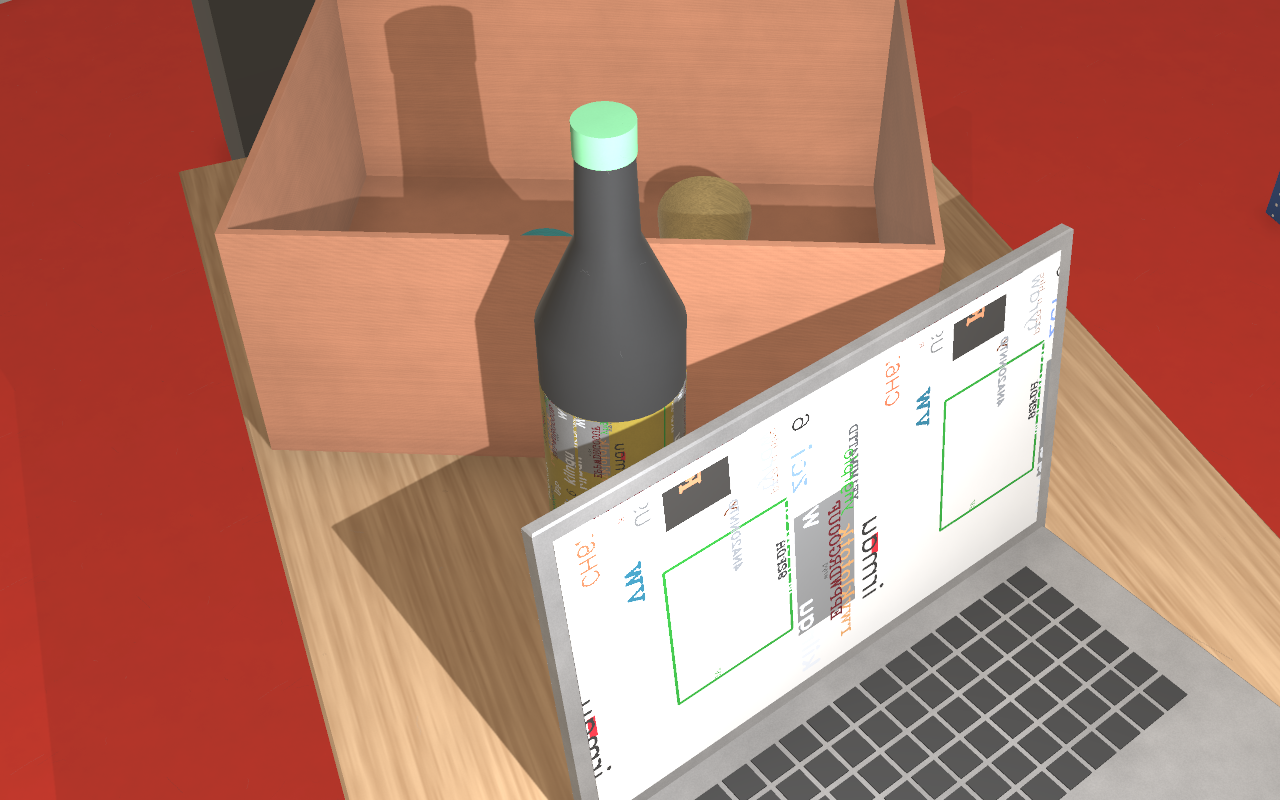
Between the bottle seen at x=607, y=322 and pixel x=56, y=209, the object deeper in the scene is pixel x=56, y=209.
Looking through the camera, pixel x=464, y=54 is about 1.06 m away.
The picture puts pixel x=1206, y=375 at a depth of 2.28 m.
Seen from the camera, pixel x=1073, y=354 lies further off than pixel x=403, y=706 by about 0.20 m.
